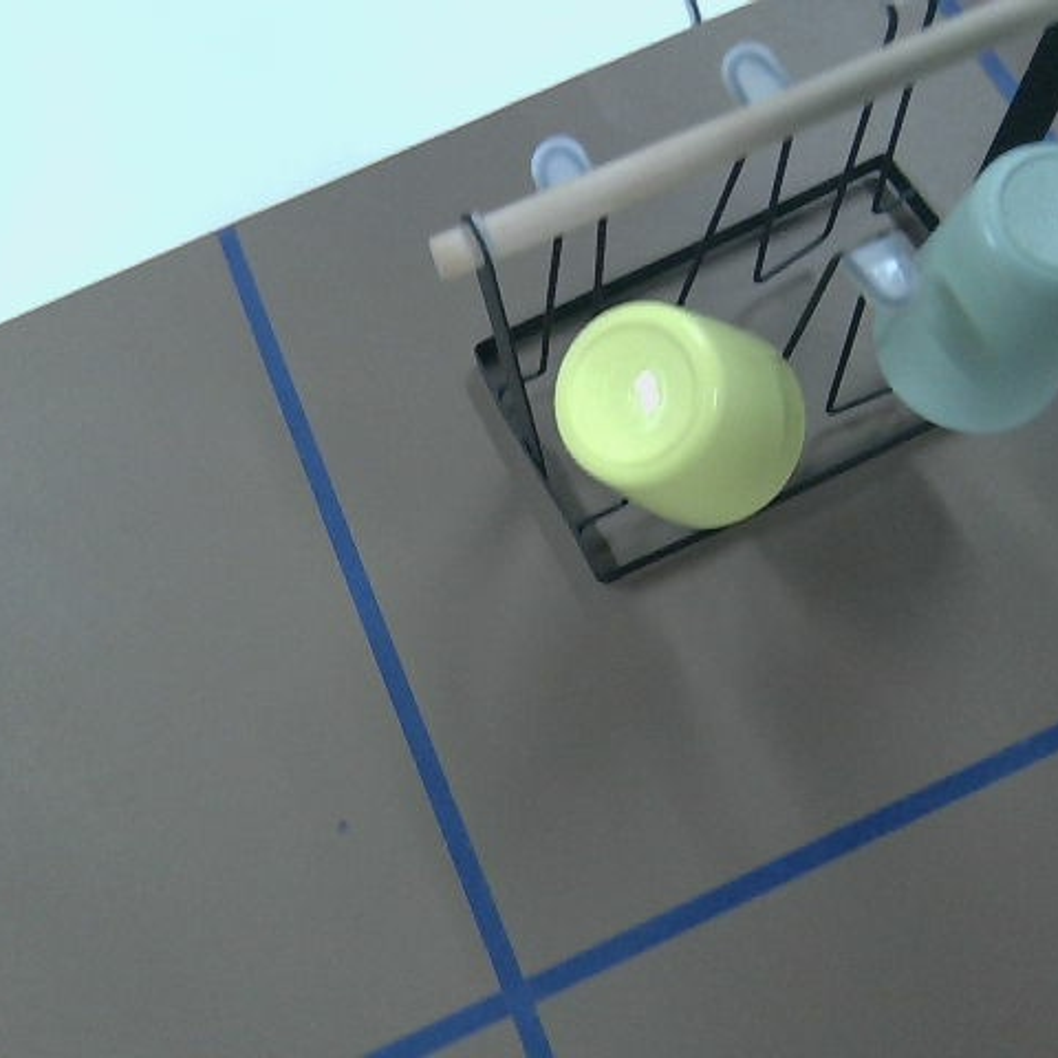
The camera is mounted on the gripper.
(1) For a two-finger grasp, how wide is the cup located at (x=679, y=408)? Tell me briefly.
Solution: About 0.093 metres across.
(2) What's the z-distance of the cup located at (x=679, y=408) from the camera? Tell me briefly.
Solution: It's 0.329 metres away.
